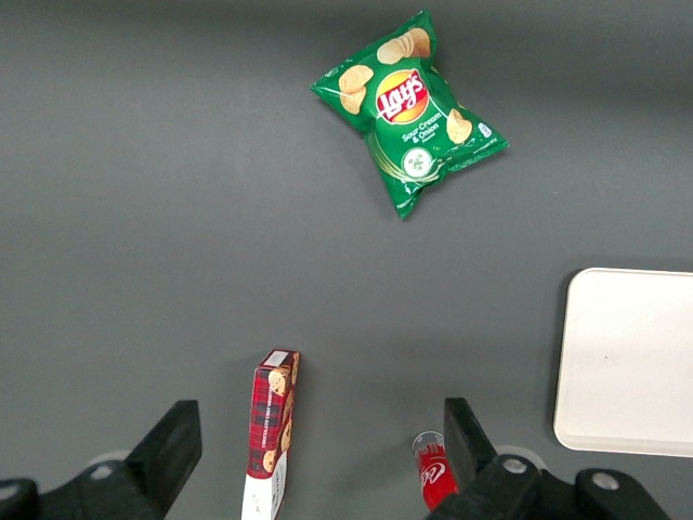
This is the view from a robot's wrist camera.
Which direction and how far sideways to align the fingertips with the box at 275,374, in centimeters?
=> left by 7.9 cm
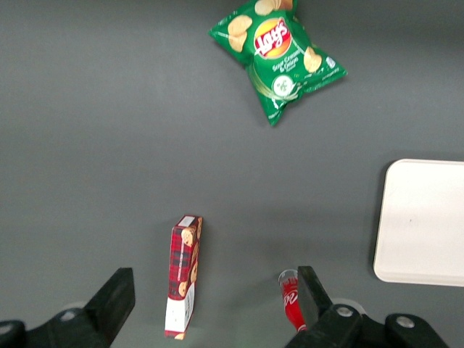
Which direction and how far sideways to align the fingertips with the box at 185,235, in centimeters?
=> left by 7.6 cm
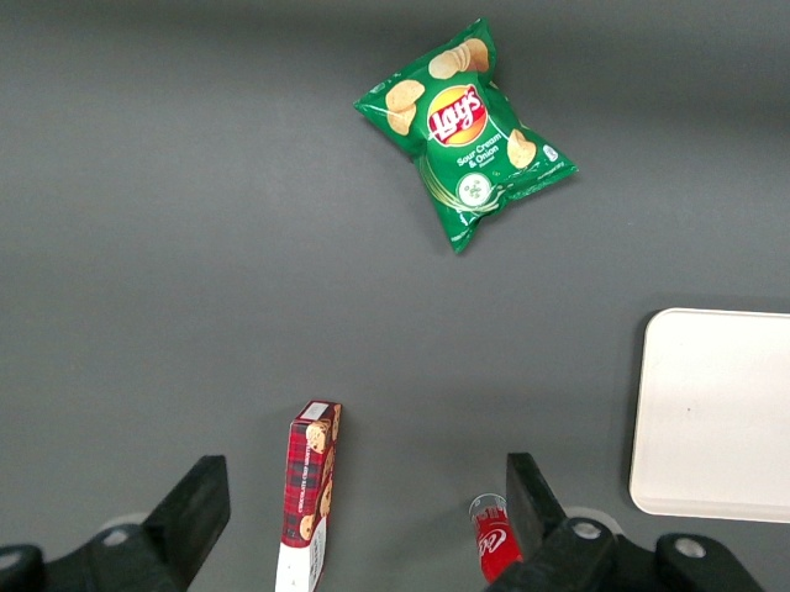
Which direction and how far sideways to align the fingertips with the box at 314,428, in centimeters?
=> left by 8.0 cm
